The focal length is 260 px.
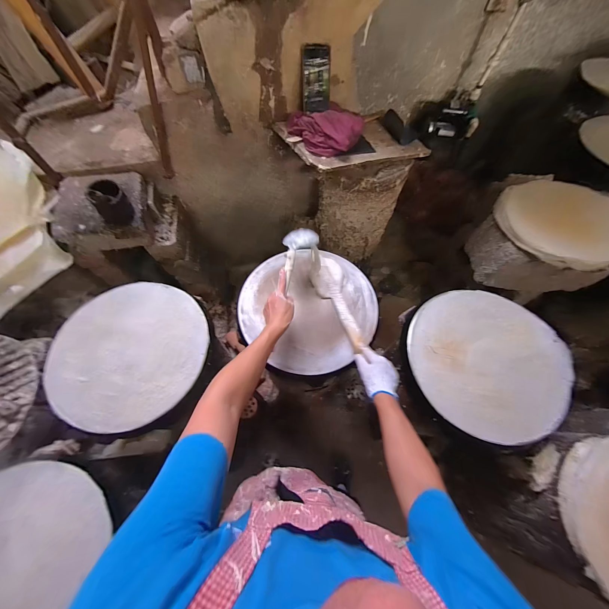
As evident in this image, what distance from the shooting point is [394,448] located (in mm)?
484

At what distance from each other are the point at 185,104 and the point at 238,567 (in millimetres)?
1077

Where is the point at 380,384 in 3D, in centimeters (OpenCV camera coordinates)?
(16.9, 17.9, 58.3)

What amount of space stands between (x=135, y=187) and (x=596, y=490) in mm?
1523

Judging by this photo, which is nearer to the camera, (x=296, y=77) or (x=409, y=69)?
(x=296, y=77)

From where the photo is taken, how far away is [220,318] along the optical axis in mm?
1316

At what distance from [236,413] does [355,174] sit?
720 mm

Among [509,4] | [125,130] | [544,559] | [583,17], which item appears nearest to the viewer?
[544,559]

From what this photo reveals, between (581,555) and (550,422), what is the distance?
27.3cm

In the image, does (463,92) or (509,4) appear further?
(463,92)

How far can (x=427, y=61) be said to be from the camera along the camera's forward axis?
1.449 meters

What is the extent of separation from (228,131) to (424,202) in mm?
1267

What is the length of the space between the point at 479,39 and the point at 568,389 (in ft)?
5.960

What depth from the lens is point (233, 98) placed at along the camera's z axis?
80.4cm

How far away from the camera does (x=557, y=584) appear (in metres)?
1.215

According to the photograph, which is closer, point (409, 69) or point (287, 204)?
point (287, 204)

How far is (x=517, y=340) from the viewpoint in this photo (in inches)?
27.71

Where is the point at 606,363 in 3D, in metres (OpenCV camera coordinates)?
(1.349, 0.262, 1.170)

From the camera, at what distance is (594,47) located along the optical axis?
5.074ft

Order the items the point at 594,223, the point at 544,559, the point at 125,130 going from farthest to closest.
the point at 125,130, the point at 594,223, the point at 544,559

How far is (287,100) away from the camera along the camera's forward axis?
2.736ft

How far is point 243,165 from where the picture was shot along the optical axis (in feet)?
3.337

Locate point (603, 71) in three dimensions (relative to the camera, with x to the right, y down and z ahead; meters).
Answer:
(1.373, -1.070, 1.200)
